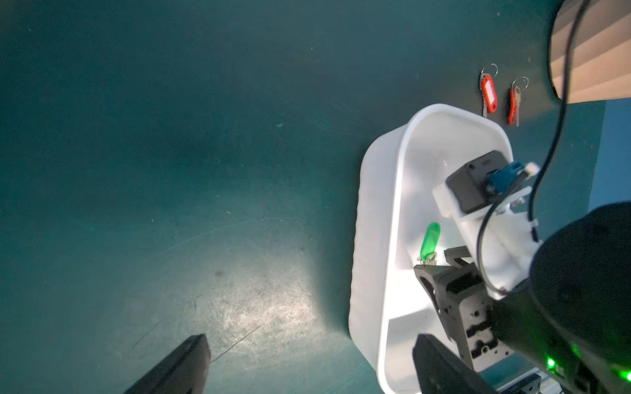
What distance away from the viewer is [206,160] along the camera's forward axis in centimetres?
16.9

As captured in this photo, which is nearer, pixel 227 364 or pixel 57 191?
pixel 57 191

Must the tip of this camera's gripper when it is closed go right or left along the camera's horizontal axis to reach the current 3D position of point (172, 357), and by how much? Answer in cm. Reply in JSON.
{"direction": "left", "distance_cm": 4.9}

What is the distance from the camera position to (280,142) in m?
0.191

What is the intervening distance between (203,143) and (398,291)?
252 mm

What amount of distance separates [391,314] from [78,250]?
0.960 feet

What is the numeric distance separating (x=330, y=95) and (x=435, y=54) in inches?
5.84

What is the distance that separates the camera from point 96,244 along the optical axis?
0.148 meters

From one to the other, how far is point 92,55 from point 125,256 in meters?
0.122

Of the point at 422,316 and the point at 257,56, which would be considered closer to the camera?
the point at 257,56

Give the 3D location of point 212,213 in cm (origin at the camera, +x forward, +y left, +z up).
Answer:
(17.5, 7.9, -0.5)

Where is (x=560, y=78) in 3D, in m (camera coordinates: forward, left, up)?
(0.335, -0.379, 0.185)

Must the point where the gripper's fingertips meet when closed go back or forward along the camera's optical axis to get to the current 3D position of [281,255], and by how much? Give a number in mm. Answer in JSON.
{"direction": "forward", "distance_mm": 107}

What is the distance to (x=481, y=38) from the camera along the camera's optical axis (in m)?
0.280

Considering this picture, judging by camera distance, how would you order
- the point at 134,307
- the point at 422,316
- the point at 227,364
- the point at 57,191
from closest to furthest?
the point at 57,191 → the point at 134,307 → the point at 227,364 → the point at 422,316

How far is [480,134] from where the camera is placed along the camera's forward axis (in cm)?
21.5

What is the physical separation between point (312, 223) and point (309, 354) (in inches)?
5.04

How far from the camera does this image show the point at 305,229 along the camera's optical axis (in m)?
0.209

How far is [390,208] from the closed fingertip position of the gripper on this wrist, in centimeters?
10.8

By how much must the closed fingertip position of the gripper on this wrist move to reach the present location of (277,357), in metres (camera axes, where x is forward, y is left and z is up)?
(0.117, 0.033, -0.085)

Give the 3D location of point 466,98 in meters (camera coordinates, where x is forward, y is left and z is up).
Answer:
(0.281, -0.198, 0.130)

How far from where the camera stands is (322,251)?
21.9cm

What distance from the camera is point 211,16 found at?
0.526 feet

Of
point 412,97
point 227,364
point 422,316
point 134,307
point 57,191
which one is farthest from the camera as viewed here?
point 422,316

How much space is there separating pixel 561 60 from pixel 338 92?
1.235 ft

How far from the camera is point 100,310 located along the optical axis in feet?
0.501

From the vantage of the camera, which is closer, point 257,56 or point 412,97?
point 257,56
